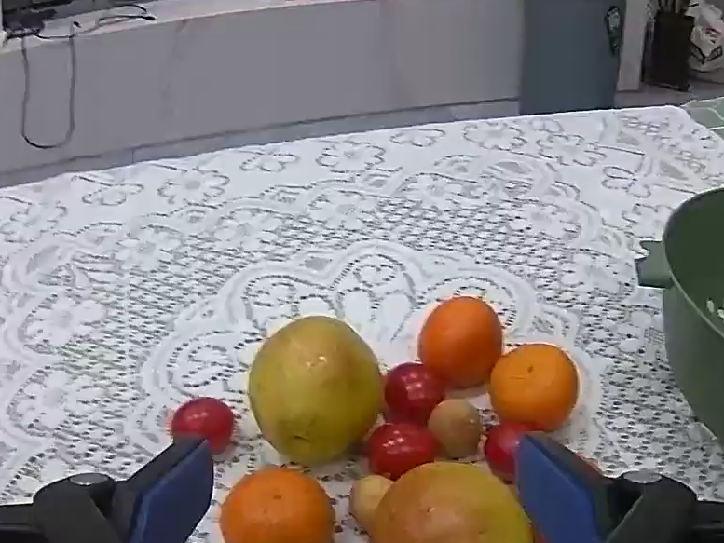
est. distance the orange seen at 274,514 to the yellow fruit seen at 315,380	6.3 cm
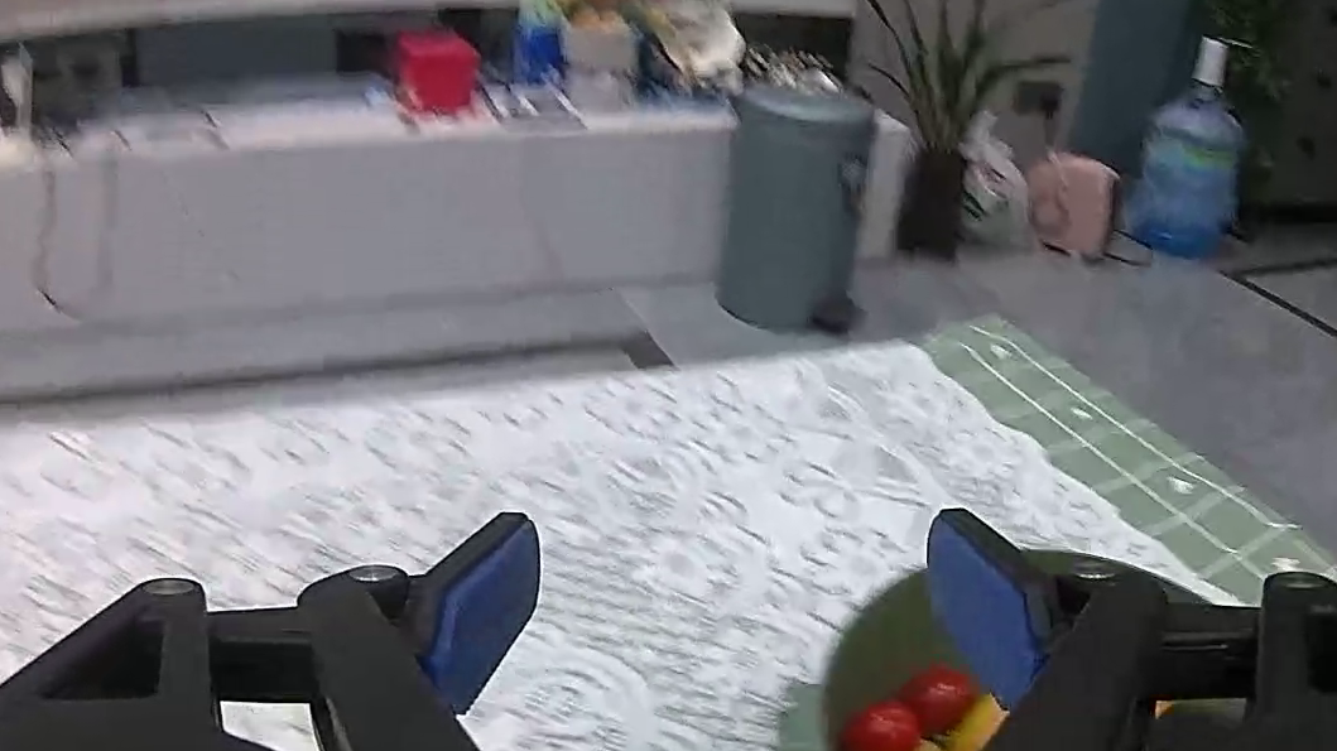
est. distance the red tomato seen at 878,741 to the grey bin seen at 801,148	130.8 cm
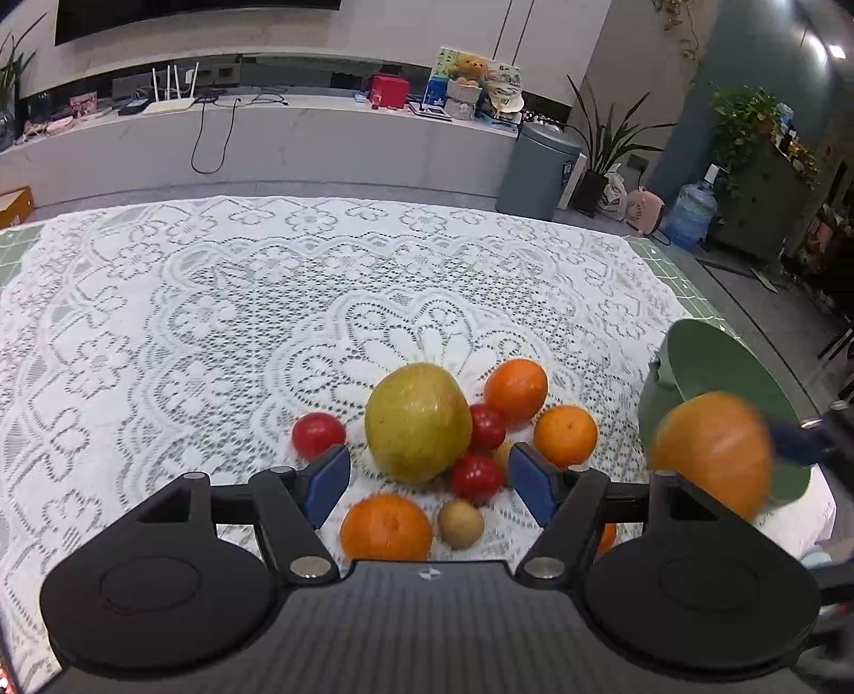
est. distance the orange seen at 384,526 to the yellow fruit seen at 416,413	6.0 cm
